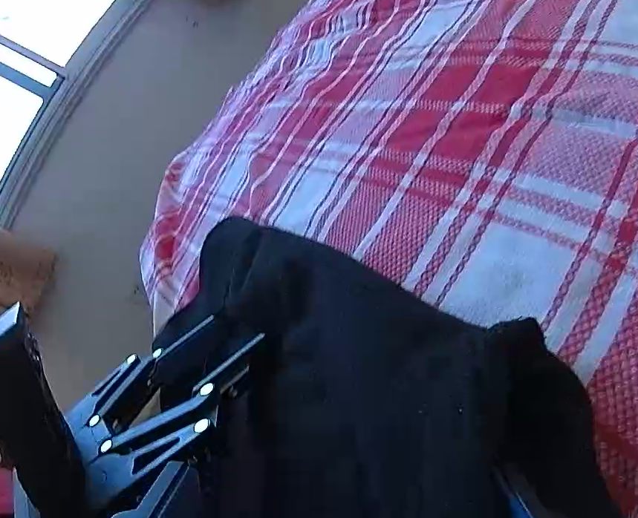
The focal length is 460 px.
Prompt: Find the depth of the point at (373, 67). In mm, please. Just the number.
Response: 348

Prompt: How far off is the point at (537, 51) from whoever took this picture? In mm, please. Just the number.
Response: 208

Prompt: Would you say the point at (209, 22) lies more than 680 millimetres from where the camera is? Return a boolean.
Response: true

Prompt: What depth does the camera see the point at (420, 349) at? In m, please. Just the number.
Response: 0.148

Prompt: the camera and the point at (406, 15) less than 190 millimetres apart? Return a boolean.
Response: false

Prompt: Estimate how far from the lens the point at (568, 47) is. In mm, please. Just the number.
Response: 192

